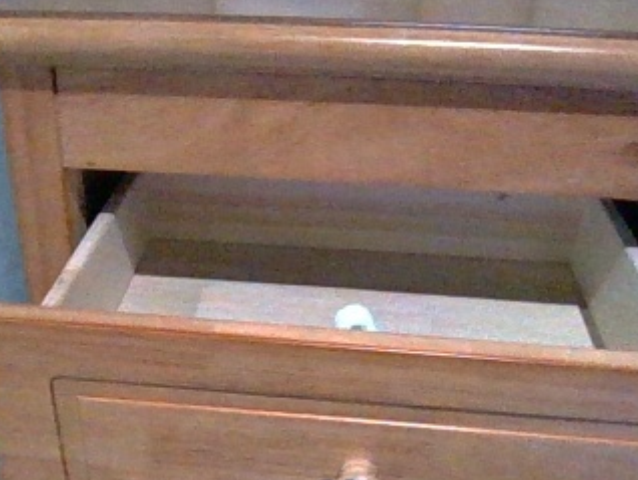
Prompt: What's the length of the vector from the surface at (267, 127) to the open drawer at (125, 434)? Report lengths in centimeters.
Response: 19.6 centimeters

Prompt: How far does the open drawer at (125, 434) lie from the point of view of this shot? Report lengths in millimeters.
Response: 378 millimeters

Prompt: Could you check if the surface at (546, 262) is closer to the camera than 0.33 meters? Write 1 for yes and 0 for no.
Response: 0

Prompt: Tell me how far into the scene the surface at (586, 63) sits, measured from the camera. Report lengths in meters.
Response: 0.443 meters

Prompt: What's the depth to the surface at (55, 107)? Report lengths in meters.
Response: 0.475 meters

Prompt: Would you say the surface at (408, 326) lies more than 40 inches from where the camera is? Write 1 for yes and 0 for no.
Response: 0

